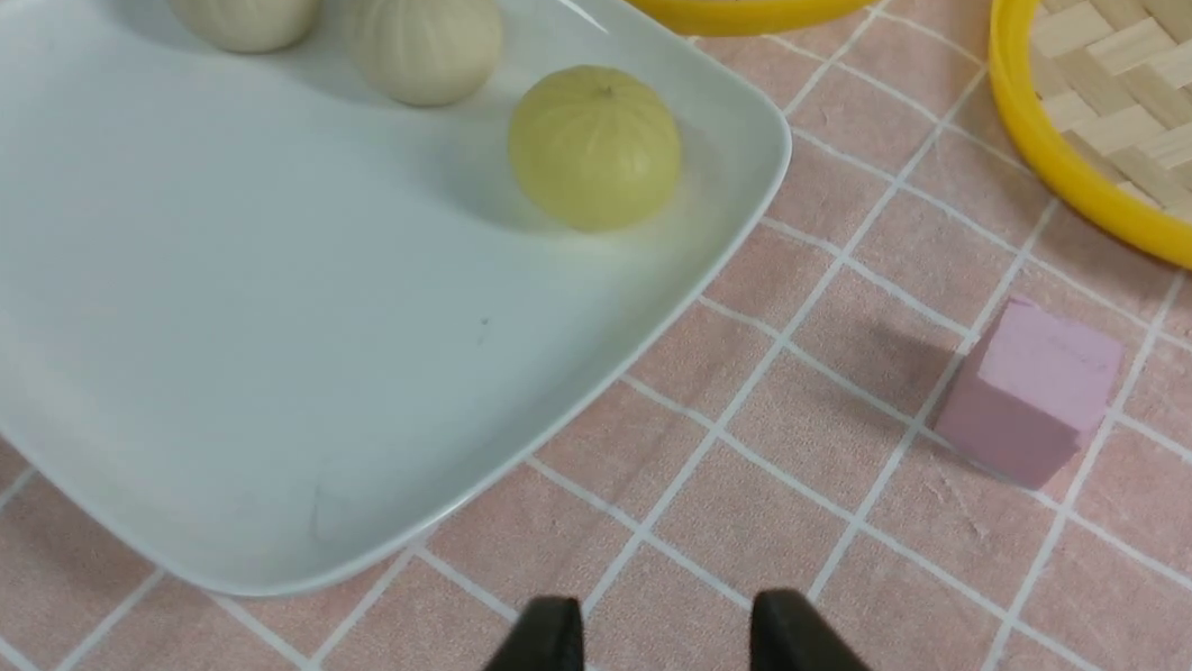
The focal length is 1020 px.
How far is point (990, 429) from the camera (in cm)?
29.0
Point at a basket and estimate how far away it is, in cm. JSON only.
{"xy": [1154, 74], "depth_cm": 37.7}
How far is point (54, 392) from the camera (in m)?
0.28
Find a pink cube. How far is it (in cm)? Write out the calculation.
Position in the image: (1029, 400)
Edges: (993, 469), (1068, 320)
Span in pixels = √((1068 - 993)² + (469 - 320)²) = 167 px
True span ≈ 4.7 cm
Distance from the camera = focal length × true span / span in pixels = 1020 × 4.7 / 167 = 28.7 cm
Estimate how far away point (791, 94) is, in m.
0.37
